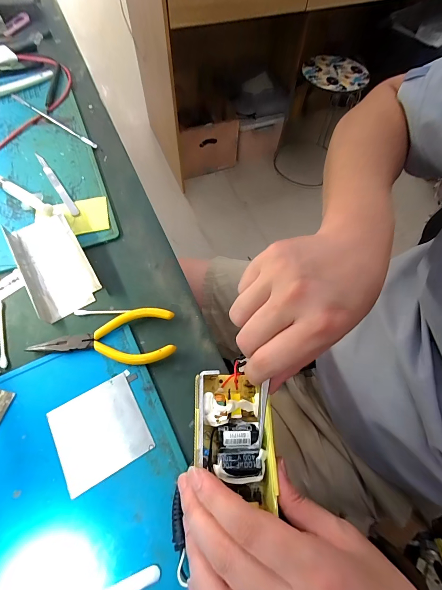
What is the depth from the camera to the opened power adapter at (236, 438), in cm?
22.1
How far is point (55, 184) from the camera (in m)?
0.356
